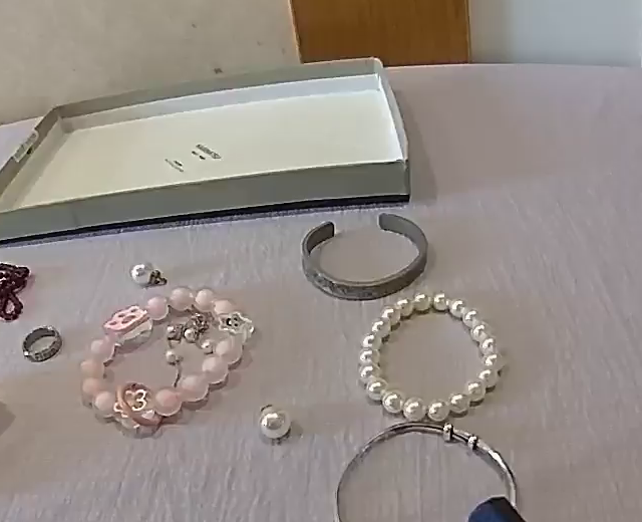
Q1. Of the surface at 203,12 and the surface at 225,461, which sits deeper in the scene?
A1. The surface at 203,12 is the farther one.

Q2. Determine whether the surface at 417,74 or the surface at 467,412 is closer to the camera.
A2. The surface at 467,412, it seems.

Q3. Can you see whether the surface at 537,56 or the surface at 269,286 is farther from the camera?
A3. Farther: the surface at 537,56

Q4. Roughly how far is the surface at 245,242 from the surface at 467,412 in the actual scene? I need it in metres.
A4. roughly 0.170 m

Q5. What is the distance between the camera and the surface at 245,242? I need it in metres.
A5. Roughly 0.359 m from the viewpoint.

